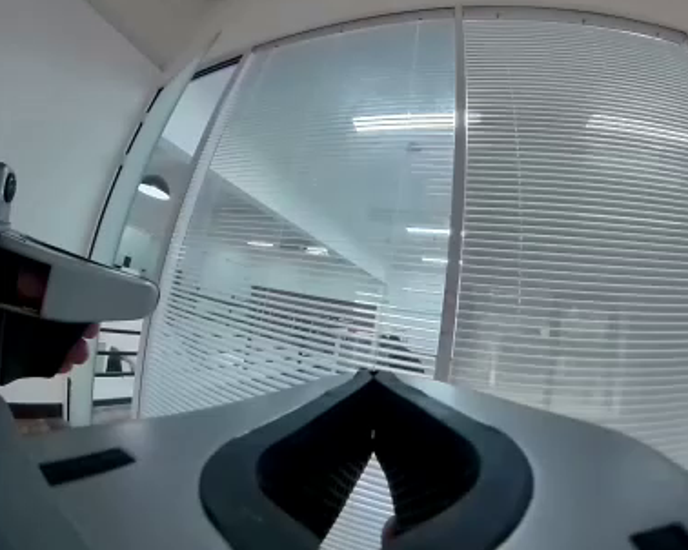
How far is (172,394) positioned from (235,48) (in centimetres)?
175.8

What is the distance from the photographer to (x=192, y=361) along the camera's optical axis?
2.918 ft

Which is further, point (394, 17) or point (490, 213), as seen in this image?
point (394, 17)

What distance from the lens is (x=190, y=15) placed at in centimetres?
165.1

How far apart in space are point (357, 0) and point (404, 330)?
1499mm

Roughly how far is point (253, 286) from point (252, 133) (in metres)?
0.636

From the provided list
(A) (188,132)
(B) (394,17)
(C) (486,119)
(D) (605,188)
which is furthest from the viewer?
(A) (188,132)

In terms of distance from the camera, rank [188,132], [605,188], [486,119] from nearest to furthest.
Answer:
[605,188] → [486,119] → [188,132]

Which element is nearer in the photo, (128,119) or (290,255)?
(290,255)

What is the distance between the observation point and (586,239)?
0.495m

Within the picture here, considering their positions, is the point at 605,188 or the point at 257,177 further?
the point at 257,177

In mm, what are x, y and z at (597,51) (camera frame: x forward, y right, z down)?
(504, 846, -718)

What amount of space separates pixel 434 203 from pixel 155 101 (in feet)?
7.777

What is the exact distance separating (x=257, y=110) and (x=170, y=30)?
1845 millimetres

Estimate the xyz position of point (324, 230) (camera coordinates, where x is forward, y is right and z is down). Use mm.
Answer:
(782, -56, -127)

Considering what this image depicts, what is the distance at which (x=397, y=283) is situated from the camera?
67.1 centimetres

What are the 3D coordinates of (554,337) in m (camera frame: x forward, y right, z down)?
(0.501, 0.448, 0.151)

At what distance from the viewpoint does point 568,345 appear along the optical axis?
484mm

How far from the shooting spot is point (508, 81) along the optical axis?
0.629 meters

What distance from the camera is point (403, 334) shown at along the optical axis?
642mm

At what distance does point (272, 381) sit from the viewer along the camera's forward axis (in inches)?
29.75

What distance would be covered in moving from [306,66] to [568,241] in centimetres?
119.2

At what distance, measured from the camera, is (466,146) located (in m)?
0.654
